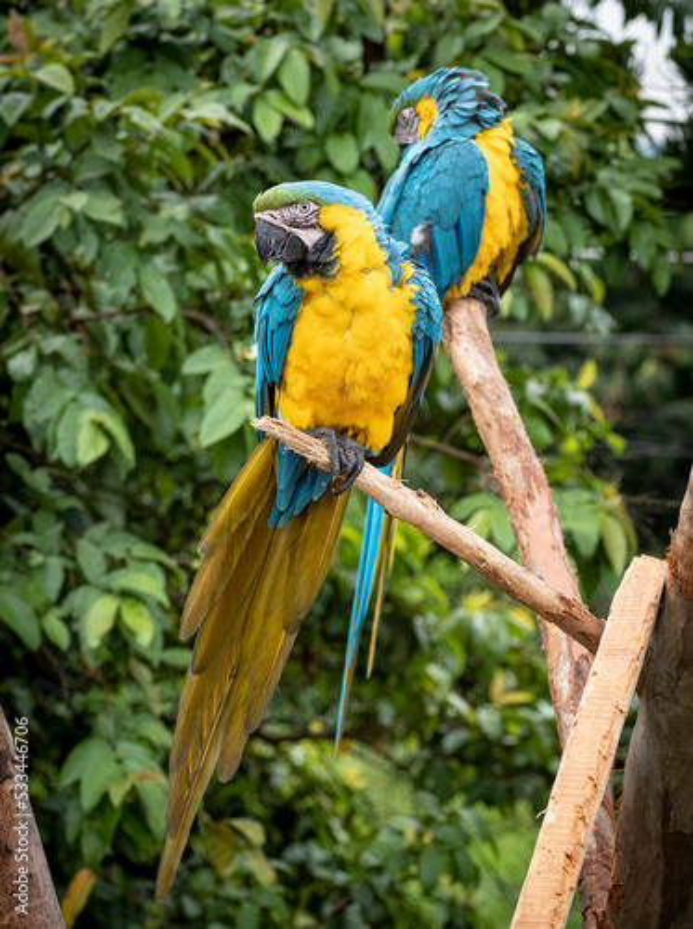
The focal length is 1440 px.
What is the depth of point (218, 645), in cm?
149.5
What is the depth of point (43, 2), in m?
2.252
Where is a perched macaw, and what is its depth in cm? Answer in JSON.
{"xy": [279, 500], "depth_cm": 152.9}
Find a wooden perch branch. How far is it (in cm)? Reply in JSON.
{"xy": [532, 543], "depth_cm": 163.1}
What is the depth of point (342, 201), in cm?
152.4
